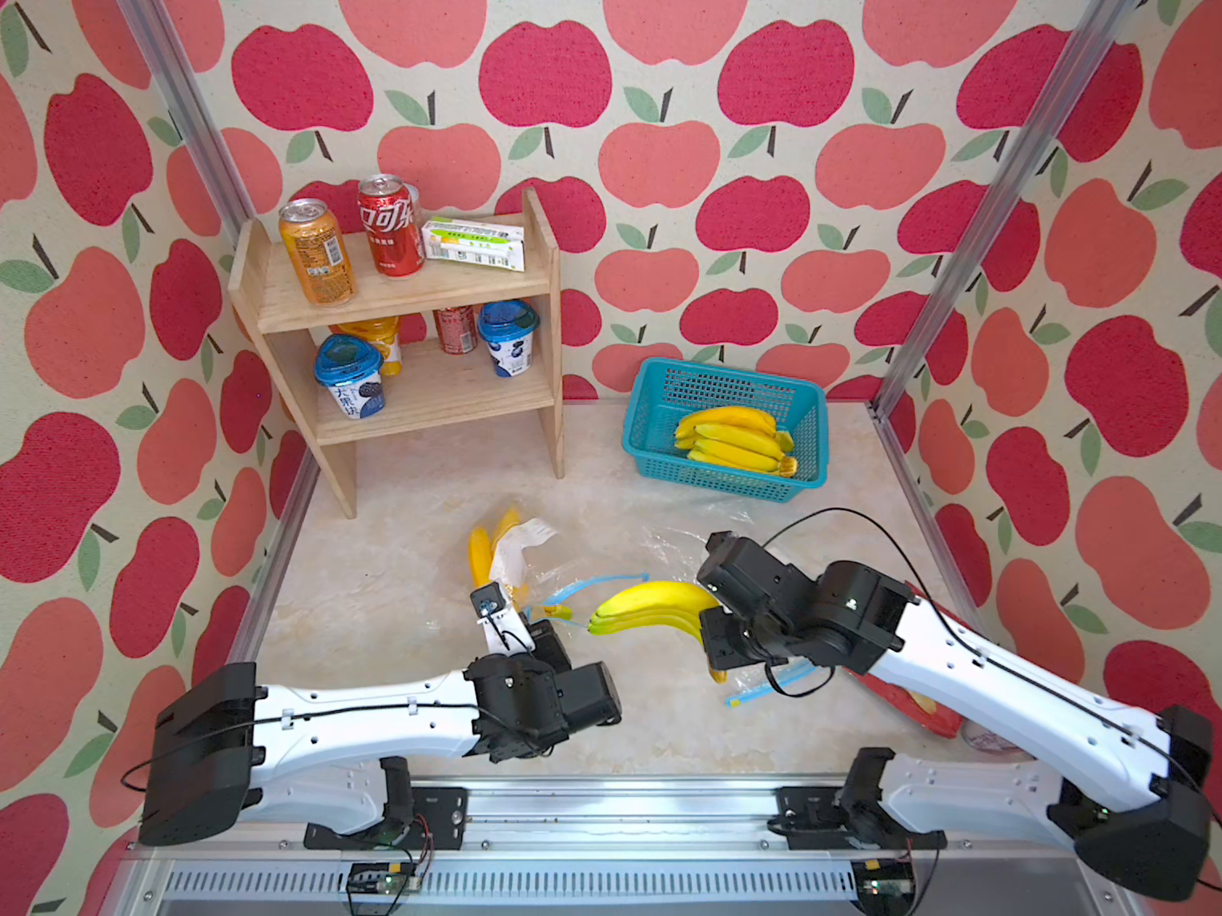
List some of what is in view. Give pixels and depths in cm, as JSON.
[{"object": "teal plastic basket", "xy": [726, 431], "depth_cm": 104.5}, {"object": "banana bunch in basket", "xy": [749, 439], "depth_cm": 104.3}, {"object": "aluminium front rail", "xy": [549, 837], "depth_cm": 75.2}, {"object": "wooden shelf", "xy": [434, 391], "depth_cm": 97.4}, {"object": "green white box", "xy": [453, 242], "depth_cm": 78.3}, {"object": "orange soda can", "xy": [313, 233], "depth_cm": 66.8}]
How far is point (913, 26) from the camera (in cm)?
77.5
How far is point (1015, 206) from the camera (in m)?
0.91
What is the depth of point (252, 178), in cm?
91.1
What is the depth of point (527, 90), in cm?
83.4
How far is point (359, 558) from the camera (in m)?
1.01
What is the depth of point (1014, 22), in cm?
76.0
